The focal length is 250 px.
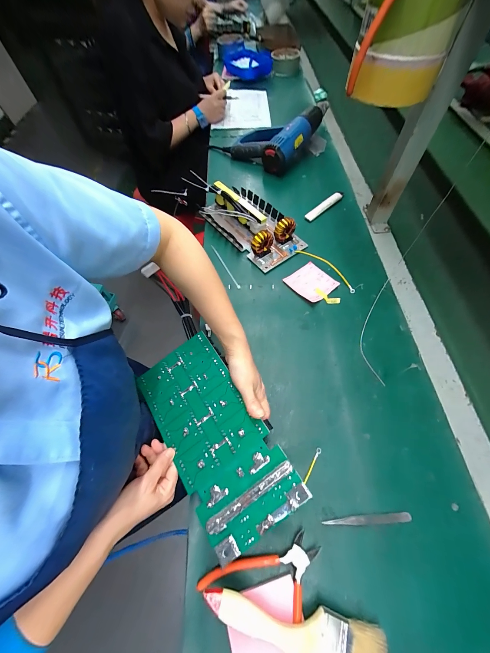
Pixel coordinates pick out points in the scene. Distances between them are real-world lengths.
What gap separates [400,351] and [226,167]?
70.7 cm

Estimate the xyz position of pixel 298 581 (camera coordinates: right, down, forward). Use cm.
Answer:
(6.4, 30.2, 29.8)

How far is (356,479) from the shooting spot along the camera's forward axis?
36.0cm

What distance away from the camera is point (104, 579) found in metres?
1.09

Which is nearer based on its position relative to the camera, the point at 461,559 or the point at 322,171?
the point at 461,559

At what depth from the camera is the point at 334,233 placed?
1.970ft

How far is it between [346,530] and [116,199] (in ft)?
1.60

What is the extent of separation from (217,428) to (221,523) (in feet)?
0.34

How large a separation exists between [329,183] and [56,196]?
667 mm

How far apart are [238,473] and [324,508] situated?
0.14m

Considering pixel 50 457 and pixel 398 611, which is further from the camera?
pixel 398 611

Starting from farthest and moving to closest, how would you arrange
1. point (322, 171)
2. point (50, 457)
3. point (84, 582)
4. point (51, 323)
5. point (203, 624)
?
point (322, 171)
point (203, 624)
point (84, 582)
point (51, 323)
point (50, 457)

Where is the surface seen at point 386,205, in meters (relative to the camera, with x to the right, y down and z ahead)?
(0.322, -0.276, 0.571)

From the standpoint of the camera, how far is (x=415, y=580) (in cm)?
30.6

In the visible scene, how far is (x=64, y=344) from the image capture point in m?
0.20

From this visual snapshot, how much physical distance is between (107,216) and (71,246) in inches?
1.89

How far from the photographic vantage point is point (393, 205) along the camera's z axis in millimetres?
567

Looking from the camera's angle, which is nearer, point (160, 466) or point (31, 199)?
point (31, 199)

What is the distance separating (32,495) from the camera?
166 millimetres

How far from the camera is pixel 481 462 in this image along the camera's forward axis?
14.29 inches

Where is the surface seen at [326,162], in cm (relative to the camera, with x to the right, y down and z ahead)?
(23.9, -47.8, 73.3)

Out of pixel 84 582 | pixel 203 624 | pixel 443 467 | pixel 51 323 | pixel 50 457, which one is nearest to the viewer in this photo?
pixel 50 457

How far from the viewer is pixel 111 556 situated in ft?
1.53
